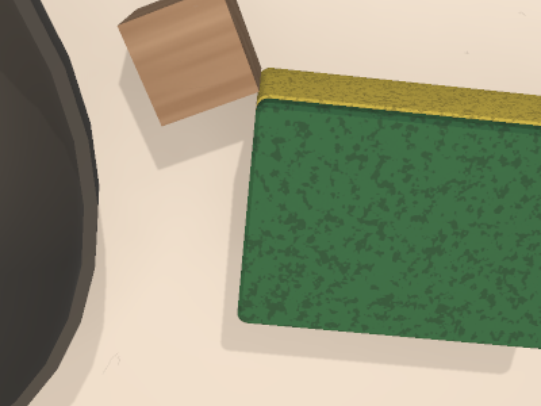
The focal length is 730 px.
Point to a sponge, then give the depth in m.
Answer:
[429,210], 0.178 m

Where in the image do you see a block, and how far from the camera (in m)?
(192,50), 0.176 m

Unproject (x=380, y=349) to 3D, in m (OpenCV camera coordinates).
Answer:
(0.037, 0.049, 0.240)

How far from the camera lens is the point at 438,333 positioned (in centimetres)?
19.1

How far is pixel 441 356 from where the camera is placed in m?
0.241

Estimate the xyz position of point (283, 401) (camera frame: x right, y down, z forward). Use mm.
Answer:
(4, 69, 249)

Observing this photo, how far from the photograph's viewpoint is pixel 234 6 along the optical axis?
188 mm

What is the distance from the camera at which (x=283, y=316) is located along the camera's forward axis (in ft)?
0.623

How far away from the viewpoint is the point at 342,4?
0.197m

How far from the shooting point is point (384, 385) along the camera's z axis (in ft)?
0.806

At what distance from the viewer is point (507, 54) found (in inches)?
7.94

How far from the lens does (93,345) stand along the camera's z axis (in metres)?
0.241
